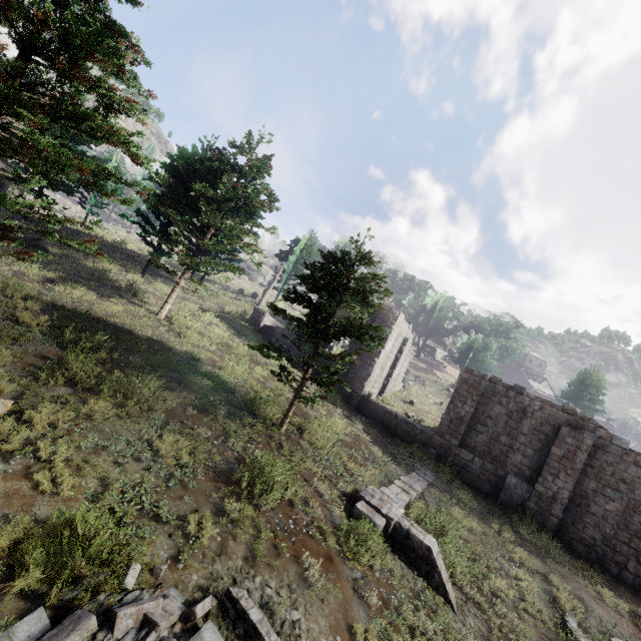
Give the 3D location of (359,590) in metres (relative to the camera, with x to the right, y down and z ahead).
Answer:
(0.84, 5.89, 7.00)

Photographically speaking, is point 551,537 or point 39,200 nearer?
point 39,200

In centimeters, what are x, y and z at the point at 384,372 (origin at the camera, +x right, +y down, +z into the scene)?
(474, 384, 2388)

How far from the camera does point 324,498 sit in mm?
9453

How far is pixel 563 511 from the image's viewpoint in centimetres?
1519

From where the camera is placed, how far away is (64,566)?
4578 millimetres

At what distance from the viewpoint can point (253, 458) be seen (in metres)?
9.54

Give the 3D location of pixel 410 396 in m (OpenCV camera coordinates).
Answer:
(8.31, 7.01, 29.70)

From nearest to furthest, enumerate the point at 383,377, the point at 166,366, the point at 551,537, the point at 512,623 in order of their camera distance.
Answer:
1. the point at 512,623
2. the point at 166,366
3. the point at 551,537
4. the point at 383,377

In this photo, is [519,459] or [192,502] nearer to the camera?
[192,502]

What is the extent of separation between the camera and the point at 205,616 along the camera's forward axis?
16.9ft

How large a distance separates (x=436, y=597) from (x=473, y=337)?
41073 millimetres

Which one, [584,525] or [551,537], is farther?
[584,525]

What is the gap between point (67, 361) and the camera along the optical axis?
29.3ft

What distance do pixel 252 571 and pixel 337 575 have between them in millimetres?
1982

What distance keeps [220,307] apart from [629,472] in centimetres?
2665

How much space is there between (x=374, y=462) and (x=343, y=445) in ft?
5.51

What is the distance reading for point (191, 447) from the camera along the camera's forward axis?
28.7 feet

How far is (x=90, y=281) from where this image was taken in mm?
17734

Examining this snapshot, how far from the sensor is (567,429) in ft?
51.1

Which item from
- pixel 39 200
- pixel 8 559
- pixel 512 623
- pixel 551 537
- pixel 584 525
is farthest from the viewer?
pixel 584 525

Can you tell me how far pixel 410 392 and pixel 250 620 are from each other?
2854cm

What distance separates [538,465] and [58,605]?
745 inches
